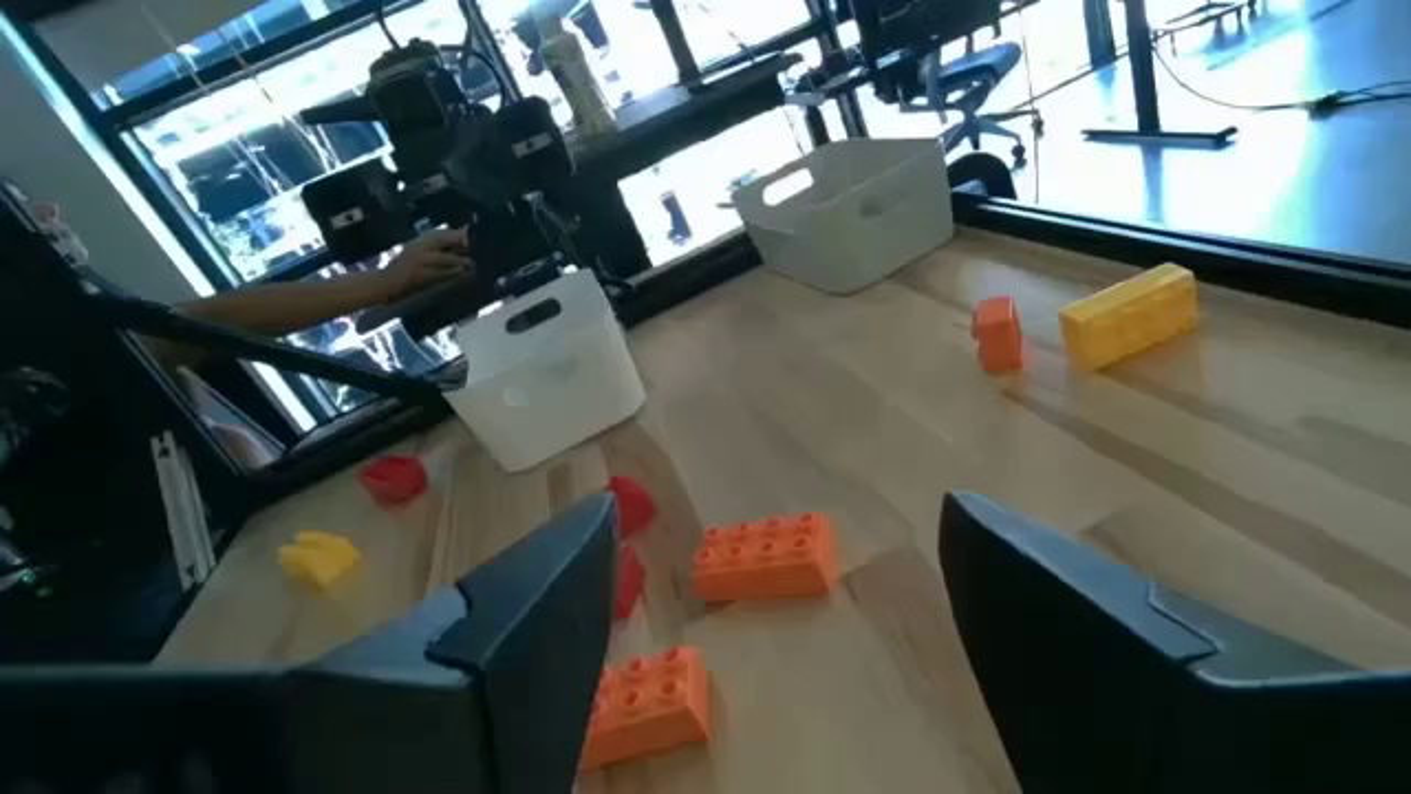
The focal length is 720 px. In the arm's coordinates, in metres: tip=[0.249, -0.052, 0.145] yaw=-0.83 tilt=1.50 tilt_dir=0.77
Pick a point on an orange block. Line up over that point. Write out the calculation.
Orange block: at (649, 717)
Spot straight below the gripper: below the image
Offset right in the image ≈ -0.094 m
Offset up in the image ≈ 0.103 m
Image right, in the arm's axes = (cos(yaw), sin(yaw)) = (cos(-0.83), sin(-0.83)) = (0.675, -0.738)
Image up, in the arm's axes = (-sin(yaw), cos(yaw)) = (0.738, 0.675)
Move = offset right × image right + offset up × image up = -0.094 × (0.675, -0.738) + 0.103 × (0.738, 0.675) = (0.013, 0.139) m
Target = tip + move = (0.249, -0.052) + (0.013, 0.139) = (0.262, 0.087) m
Length of the move = √(0.013² + 0.139²) = 0.140 m
Lined up to begin with (within 0.02 m)? 0.140 ≥ 0.02, so no
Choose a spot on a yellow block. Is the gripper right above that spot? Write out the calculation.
Yellow block: at (1138, 312)
Spot straight below the gripper: below the image
Offset right in the image ≈ 0.172 m
Offset up in the image ≈ 0.261 m
Image right, in the arm's axes = (cos(yaw), sin(yaw)) = (cos(-0.83), sin(-0.83)) = (0.675, -0.738)
Image up, in the arm's axes = (-sin(yaw), cos(yaw)) = (0.738, 0.675)
Move = offset right × image right + offset up × image up = 0.172 × (0.675, -0.738) + 0.261 × (0.738, 0.675) = (0.309, 0.049) m
Target = tip + move = (0.249, -0.052) + (0.309, 0.049) = (0.558, -0.003) m
Length of the move = √(0.309² + 0.049²) = 0.313 m
Lined up (within 0.02 m)? 0.313 ≥ 0.02, so no
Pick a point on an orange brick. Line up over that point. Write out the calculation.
Orange brick: at (997, 334)
Spot straight below the gripper: below the image
Offset right in the image ≈ 0.109 m
Offset up in the image ≈ 0.292 m
Image right, in the arm's axes = (cos(yaw), sin(yaw)) = (cos(-0.83), sin(-0.83)) = (0.675, -0.738)
Image up, in the arm's axes = (-sin(yaw), cos(yaw)) = (0.738, 0.675)
Move = offset right × image right + offset up × image up = 0.109 × (0.675, -0.738) + 0.292 × (0.738, 0.675) = (0.289, 0.117) m
Target = tip + move = (0.249, -0.052) + (0.289, 0.117) = (0.538, 0.065) m
Length of the move = √(0.289² + 0.117²) = 0.312 m
Lined up to begin with (within 0.02 m)? 0.312 ≥ 0.02, so no
